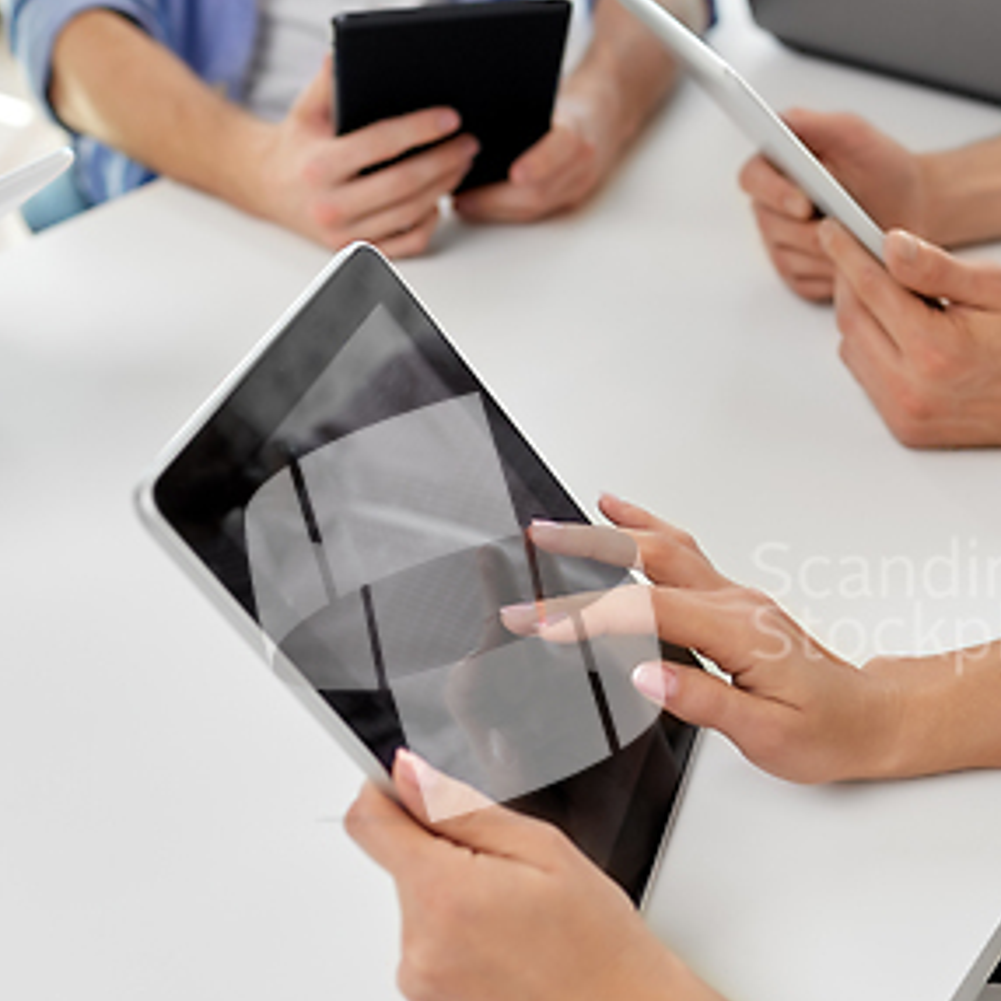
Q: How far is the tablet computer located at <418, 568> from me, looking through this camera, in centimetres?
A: ~75.8 centimetres.
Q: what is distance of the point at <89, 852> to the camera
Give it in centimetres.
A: ~80.8 centimetres.
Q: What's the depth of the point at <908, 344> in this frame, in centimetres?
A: ~100.1 centimetres.
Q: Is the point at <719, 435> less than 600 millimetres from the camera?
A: No.
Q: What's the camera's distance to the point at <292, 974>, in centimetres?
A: ~76.4 centimetres.
